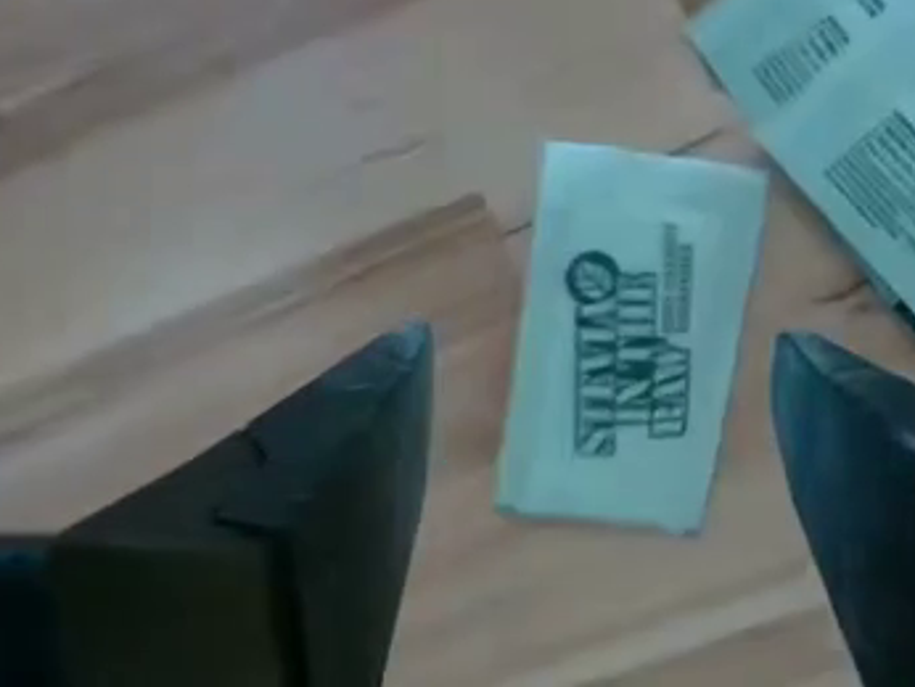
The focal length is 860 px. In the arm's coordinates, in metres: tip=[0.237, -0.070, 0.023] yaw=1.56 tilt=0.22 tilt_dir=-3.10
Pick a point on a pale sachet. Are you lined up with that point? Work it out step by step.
Pale sachet: pixel (646, 231)
Where the gripper would land: (603, 320)
Error right in the picture ≈ 0.007 m
Error up in the picture ≈ 0.014 m
Picture right, in the arm's axes = (cos(yaw), sin(yaw)) = (cos(1.56), sin(1.56)) = (0.011, 1.000)
Picture up, in the arm's axes = (-sin(yaw), cos(yaw)) = (-1.000, 0.011)
Move = error right · picture right + error up · picture up = 0.007 · (0.011, 1.000) + 0.014 · (-1.000, 0.011) = (-0.014, 0.007) m
Target = tip + move = (0.237, -0.070) + (-0.014, 0.007) = (0.223, -0.063) m
Length of the move = √((-0.014)² + 0.007²) = 0.016 m
Lined up (within 0.02 m)? 0.016 < 0.02, so yes
